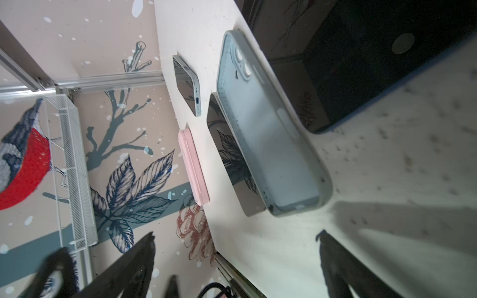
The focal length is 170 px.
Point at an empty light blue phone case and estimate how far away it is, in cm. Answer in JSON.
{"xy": [268, 136], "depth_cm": 14.6}
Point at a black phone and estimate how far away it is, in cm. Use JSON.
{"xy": [232, 159], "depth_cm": 21.4}
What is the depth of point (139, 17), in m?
0.531
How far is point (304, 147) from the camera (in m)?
0.113
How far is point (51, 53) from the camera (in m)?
0.531
